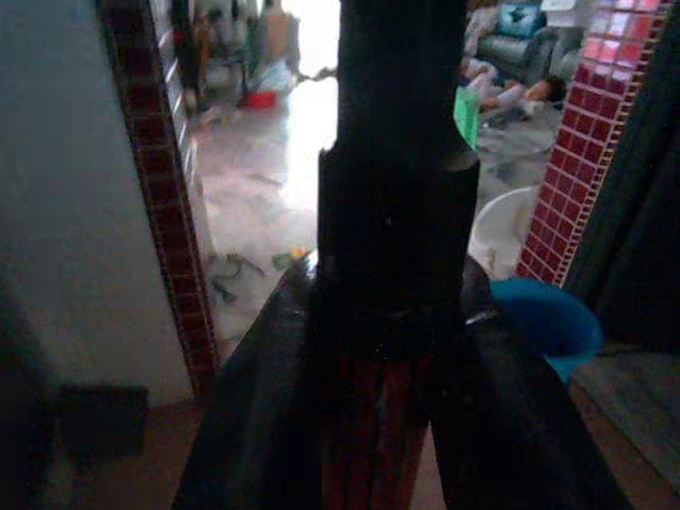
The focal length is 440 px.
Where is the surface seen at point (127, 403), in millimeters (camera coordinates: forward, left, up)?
(965, 467, -328)

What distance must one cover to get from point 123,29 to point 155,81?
7.4 cm

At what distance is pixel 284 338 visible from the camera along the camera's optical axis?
0.067 m

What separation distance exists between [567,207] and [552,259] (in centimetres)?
14.9

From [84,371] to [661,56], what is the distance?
1.315 meters

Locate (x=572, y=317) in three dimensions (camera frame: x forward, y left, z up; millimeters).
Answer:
(988, -525, -141)

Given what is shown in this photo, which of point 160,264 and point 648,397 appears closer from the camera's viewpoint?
point 160,264

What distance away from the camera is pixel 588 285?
1135mm

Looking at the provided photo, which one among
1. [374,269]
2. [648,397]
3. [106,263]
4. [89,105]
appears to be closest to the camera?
[374,269]

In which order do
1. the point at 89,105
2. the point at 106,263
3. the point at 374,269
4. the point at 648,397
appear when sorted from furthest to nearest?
the point at 648,397 → the point at 106,263 → the point at 89,105 → the point at 374,269

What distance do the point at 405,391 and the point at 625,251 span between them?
119.5cm

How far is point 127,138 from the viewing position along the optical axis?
0.685 m

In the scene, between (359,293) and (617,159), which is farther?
(617,159)

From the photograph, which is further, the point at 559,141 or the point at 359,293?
the point at 559,141

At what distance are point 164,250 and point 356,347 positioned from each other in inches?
31.71

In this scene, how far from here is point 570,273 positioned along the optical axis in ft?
3.644

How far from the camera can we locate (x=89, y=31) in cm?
59.9

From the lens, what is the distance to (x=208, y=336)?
0.934 m

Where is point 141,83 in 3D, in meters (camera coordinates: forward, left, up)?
(0.644, 0.291, 0.252)

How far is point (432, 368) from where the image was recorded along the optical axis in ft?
0.244

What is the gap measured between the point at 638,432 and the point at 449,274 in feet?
3.861

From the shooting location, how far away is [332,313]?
0.234 feet

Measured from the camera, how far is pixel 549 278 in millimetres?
1169
